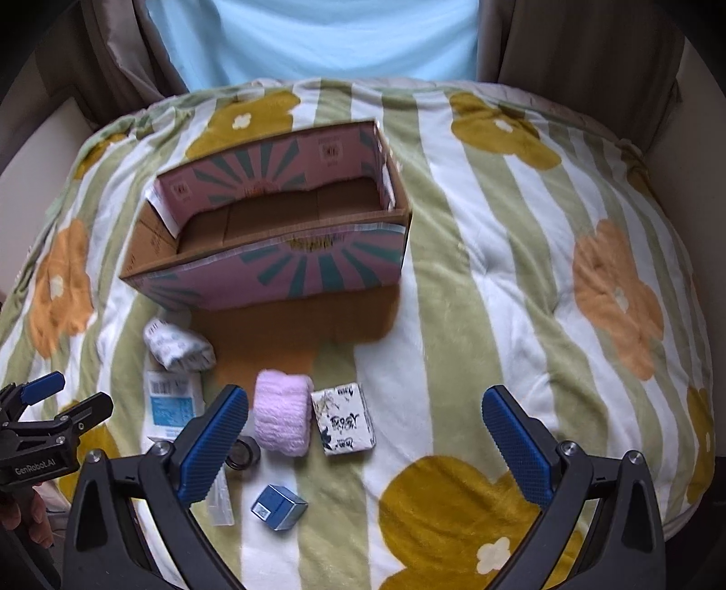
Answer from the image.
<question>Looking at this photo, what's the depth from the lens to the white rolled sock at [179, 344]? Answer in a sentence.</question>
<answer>The depth at the white rolled sock at [179, 344] is 0.233 m.</answer>
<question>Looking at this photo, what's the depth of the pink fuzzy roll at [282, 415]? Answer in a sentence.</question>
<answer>The depth at the pink fuzzy roll at [282, 415] is 0.236 m.</answer>
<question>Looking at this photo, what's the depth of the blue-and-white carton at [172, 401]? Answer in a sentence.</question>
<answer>The depth at the blue-and-white carton at [172, 401] is 0.244 m.</answer>
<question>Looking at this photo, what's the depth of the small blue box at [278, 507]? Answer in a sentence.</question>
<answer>The depth at the small blue box at [278, 507] is 0.203 m.</answer>
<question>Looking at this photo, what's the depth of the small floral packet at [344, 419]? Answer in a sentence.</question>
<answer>The depth at the small floral packet at [344, 419] is 0.241 m.</answer>
